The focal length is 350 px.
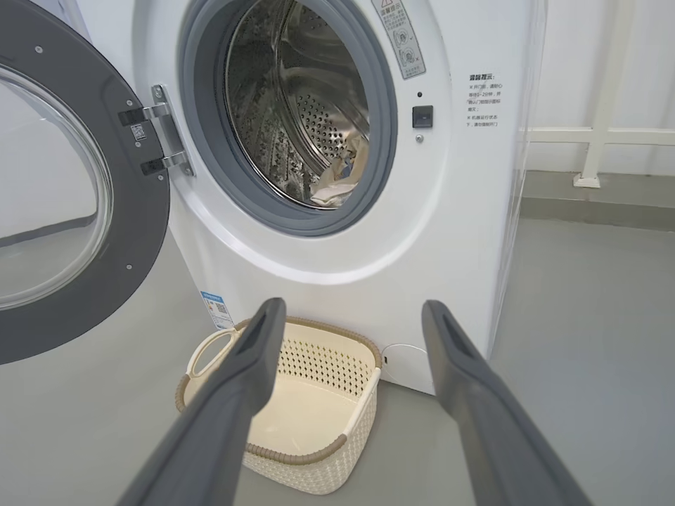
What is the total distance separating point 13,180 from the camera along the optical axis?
0.39 meters

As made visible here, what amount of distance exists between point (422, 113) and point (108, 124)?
0.40 metres

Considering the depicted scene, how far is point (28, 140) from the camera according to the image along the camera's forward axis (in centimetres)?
39.0

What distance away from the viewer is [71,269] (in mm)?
459

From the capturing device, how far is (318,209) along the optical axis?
578mm

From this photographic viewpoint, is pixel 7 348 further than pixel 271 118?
No

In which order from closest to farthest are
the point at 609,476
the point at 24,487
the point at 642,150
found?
the point at 609,476
the point at 24,487
the point at 642,150

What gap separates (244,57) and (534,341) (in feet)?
2.38

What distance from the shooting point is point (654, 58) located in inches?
32.16

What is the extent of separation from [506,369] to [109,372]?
0.81 m

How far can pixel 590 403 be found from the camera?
526 millimetres

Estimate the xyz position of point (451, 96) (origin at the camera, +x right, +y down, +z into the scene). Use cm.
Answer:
(11.0, -15.0, 32.7)

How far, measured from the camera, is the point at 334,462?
39.8 cm

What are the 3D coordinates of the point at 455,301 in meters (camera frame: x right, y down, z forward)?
(0.150, 0.062, 0.434)

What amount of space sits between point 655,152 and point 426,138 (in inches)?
40.67

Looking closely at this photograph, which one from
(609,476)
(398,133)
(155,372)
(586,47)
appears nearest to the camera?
(398,133)

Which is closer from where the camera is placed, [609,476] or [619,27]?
[609,476]

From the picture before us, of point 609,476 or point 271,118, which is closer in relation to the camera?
point 609,476

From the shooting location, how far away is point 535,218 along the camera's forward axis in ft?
3.37

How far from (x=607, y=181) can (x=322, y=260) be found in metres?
1.01

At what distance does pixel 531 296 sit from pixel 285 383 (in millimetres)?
561

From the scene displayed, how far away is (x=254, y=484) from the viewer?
19.23 inches

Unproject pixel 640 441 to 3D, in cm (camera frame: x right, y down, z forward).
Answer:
(42.8, 26.8, 46.2)
